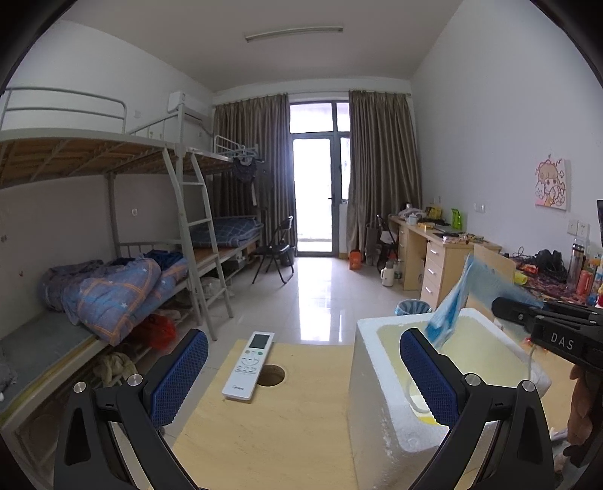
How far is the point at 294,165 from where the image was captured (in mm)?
3483

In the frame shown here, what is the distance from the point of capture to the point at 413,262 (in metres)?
2.299

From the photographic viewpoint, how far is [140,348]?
1.237 metres

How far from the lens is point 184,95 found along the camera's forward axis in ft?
7.256

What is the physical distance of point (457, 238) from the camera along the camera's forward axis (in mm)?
1481

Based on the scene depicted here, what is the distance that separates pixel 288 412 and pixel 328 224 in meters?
3.535

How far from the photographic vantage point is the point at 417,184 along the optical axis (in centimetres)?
309.4

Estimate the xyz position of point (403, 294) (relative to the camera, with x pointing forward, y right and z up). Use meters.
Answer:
(2.339, 1.087, -0.347)

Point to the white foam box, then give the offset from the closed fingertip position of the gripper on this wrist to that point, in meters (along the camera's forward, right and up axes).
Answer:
[381,381], offset (0.030, 0.062, -0.060)

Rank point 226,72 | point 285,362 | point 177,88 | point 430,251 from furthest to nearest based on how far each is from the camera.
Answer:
point 226,72, point 177,88, point 430,251, point 285,362

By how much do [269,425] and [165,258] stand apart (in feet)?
5.323

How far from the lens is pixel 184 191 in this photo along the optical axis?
9.592 ft

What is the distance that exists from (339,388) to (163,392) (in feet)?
1.125

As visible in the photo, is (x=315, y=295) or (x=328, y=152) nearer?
(x=315, y=295)

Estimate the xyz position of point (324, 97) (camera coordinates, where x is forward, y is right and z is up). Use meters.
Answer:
(3.036, 0.341, 2.642)

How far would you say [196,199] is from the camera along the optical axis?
3.230 metres

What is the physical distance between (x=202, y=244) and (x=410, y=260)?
96.89 inches

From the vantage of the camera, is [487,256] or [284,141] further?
[284,141]
